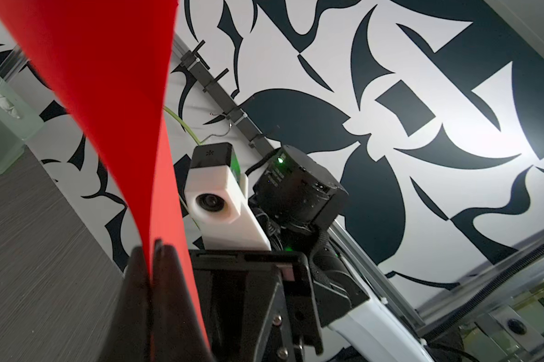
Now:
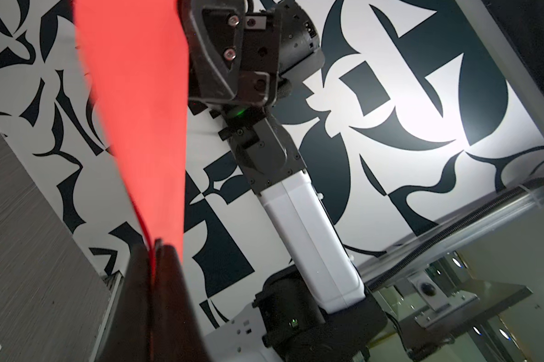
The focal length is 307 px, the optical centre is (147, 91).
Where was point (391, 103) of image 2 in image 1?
[437, 121]
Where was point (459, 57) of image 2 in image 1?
[507, 66]
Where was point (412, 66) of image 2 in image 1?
[455, 80]
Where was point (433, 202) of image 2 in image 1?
[507, 225]
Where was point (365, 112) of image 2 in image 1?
[410, 132]
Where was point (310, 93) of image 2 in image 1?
[346, 117]
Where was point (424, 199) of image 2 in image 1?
[494, 222]
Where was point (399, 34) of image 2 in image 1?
[435, 49]
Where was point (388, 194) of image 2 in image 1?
[451, 219]
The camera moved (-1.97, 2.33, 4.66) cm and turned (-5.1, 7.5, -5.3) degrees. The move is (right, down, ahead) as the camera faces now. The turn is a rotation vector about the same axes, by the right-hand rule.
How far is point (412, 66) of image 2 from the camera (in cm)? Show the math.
In image 1: (455, 80)
Lens distortion: small
Without the rotation = (455, 80) rotated by (5.1, -7.5, 5.3) degrees = (385, 79)
Parallax in x = 385 - 412 = -27 px
Pixels from centre = 385 - 147 = 238 px
Depth = (focal length × move right - pixels from centre × move ahead) / parallax = (307 × (-1.97) - 238 × 4.66) / (-27) = (-604.79 - 1109.08) / (-27) = -1713.87 / (-27) = 63.5 cm
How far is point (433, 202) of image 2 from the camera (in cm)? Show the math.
In image 1: (507, 225)
Lens distortion: small, but non-square pixels can throw off triangulation
Depth ≈ 65.2 cm
